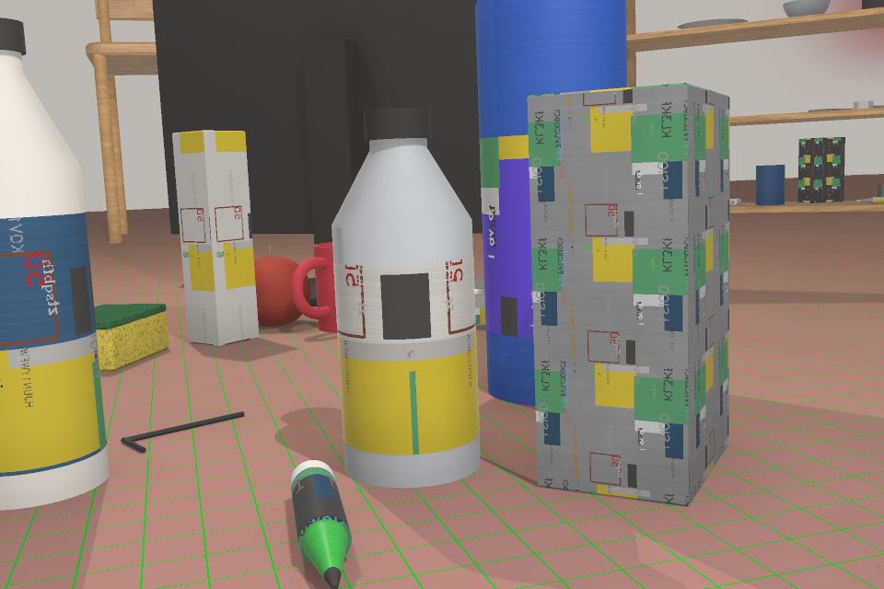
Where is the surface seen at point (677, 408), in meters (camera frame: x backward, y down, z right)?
(-0.358, 0.045, 0.093)

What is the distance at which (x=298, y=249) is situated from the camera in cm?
171.6

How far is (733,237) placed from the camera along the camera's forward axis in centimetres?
159.4

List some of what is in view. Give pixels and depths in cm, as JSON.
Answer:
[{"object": "box", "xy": [630, 288], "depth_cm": 36.0}, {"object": "marker", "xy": [320, 519], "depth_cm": 31.8}]

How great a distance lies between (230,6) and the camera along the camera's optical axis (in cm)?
106.1

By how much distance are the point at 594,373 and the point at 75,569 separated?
0.21 metres

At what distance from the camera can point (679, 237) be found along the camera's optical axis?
349 millimetres

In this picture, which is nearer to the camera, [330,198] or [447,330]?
[447,330]

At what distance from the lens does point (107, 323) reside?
66.2 centimetres

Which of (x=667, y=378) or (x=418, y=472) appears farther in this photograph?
(x=418, y=472)

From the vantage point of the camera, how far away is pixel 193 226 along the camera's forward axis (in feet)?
2.46

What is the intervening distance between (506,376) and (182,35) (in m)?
0.76

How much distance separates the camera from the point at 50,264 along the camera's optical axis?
0.39m

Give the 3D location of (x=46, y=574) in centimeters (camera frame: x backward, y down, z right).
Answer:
(-32.3, 10.0, -14.1)

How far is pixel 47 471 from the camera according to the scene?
394 millimetres

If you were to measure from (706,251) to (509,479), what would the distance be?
0.429 ft

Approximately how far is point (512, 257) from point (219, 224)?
0.32m

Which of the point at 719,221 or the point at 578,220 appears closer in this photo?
the point at 578,220
